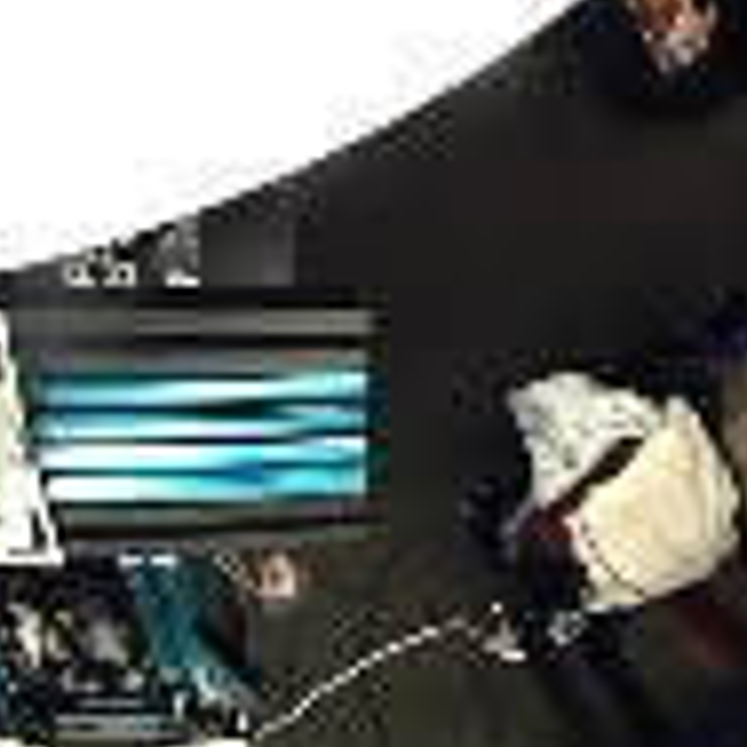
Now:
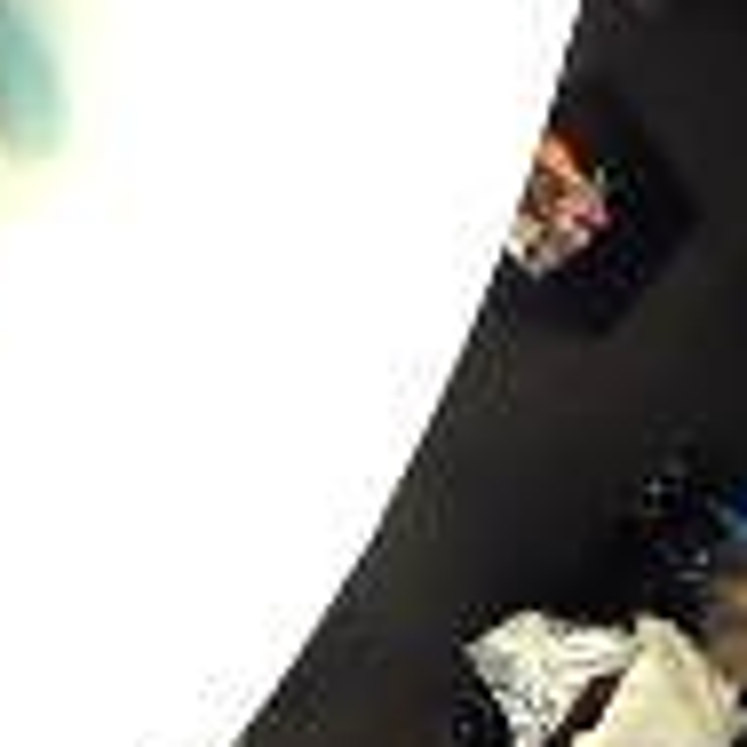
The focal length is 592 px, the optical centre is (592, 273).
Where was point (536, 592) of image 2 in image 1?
[584, 360]
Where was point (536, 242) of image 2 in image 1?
[646, 41]
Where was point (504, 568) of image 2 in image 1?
[561, 332]
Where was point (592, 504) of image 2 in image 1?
[640, 306]
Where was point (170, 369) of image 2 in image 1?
out of view
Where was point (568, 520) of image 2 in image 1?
[617, 314]
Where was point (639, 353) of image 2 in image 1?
[709, 181]
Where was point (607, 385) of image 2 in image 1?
[677, 200]
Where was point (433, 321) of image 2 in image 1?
out of view
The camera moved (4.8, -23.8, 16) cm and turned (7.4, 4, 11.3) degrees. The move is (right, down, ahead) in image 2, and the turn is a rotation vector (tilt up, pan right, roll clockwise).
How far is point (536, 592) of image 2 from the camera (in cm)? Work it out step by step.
In image 1: (584, 360)
Lens distortion: too large to triangulate
Estimated depth ≈ 109.3 cm
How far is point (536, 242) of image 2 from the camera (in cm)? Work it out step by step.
In image 1: (646, 41)
Lens distortion: too large to triangulate
Estimated depth ≈ 95.8 cm
